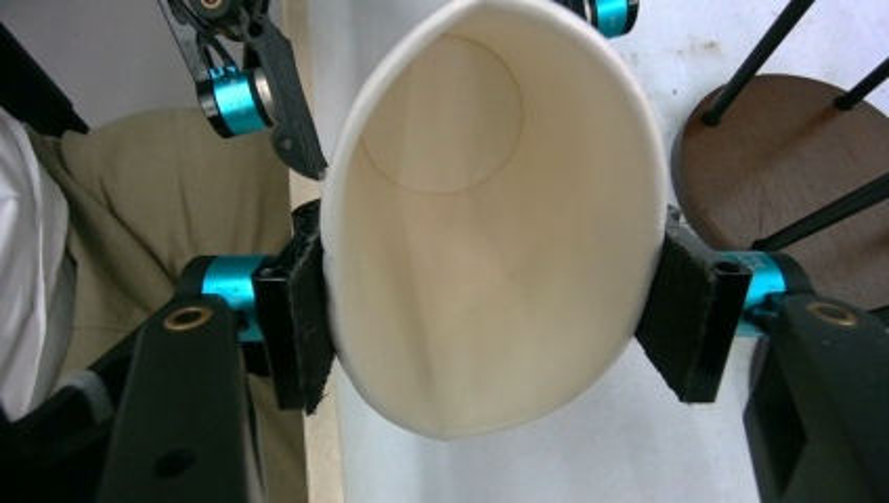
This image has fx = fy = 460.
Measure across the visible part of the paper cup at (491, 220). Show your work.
Physical size ≈ 6.2 cm
Endpoints: (321, 220), (665, 220)
Size in pixels = 665 - 321 = 344 px
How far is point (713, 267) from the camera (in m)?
0.072
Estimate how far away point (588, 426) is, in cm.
17.4
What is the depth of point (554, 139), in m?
0.106
